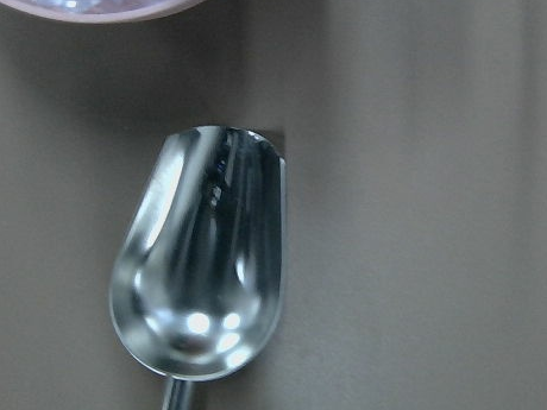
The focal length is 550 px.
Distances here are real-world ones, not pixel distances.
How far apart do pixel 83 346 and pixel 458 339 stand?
24.1 cm

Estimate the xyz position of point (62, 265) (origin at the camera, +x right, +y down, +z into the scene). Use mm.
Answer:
(-134, 39, 359)

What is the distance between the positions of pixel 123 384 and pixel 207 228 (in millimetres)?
126

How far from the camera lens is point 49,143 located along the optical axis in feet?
1.149

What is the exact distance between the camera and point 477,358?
13.62 inches

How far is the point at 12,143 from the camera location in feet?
1.155

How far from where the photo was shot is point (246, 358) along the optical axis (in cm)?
31.8

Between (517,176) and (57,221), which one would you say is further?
(57,221)

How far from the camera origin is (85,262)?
35.7 cm

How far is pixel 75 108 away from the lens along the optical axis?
346mm

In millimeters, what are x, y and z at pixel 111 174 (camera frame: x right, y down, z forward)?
(-101, -19, 349)

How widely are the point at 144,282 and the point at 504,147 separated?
9.02 inches

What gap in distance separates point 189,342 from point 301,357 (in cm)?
7.8

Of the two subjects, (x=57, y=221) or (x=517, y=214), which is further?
(x=57, y=221)

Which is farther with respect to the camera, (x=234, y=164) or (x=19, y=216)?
(x=19, y=216)

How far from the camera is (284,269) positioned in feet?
1.120

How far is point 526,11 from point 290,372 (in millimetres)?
266

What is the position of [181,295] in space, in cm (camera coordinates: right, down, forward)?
(-5.3, 5.2, 32.0)

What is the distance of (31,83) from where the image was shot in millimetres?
347

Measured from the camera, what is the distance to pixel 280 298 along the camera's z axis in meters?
0.328

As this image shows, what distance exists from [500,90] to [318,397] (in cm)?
22.4
